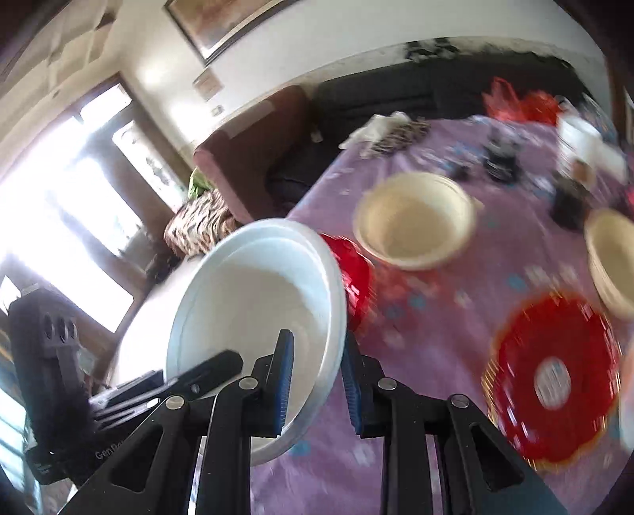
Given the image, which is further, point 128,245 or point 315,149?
point 128,245

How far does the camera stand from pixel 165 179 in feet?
8.34

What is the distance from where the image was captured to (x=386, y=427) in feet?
0.21

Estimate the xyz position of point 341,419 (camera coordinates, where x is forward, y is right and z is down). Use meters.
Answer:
(0.202, 0.027, 0.141)

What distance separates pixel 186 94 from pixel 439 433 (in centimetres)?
298.6

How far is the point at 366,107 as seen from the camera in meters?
1.20

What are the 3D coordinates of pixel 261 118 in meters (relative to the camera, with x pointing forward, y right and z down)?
(1.221, -0.311, -0.925)

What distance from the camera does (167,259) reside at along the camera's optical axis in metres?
2.59

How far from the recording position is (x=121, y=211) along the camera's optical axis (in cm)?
212.3

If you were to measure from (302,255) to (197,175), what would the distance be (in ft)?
8.58

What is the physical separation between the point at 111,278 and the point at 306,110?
2665 millimetres

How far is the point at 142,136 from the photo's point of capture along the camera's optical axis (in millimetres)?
2143

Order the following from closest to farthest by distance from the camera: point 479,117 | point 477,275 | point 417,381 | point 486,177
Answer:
point 417,381, point 477,275, point 486,177, point 479,117

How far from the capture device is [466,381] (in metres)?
0.17

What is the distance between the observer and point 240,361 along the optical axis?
152 mm

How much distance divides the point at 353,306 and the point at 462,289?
0.411 feet

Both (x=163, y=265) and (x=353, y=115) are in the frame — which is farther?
(x=163, y=265)
